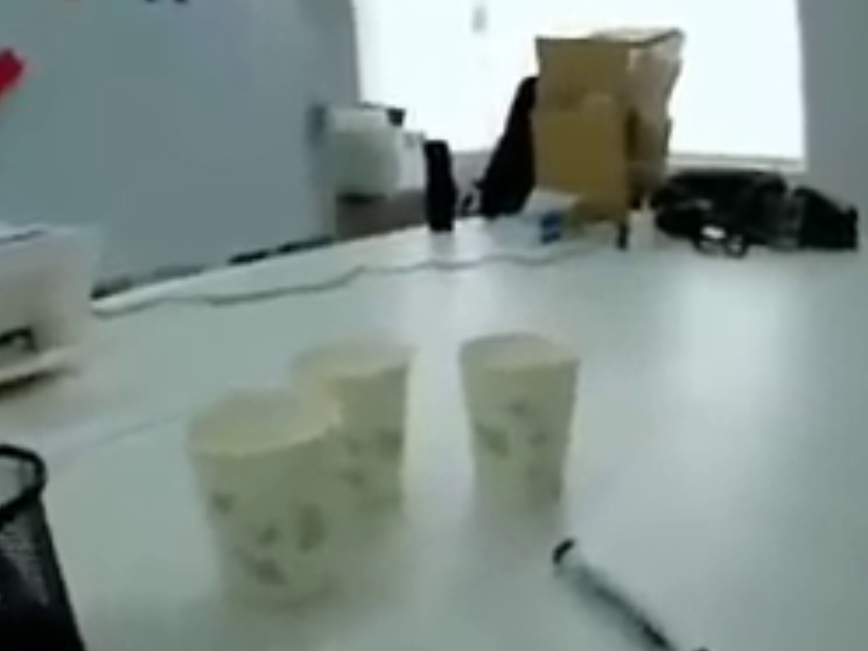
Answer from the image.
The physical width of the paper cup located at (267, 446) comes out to 0.06 meters.
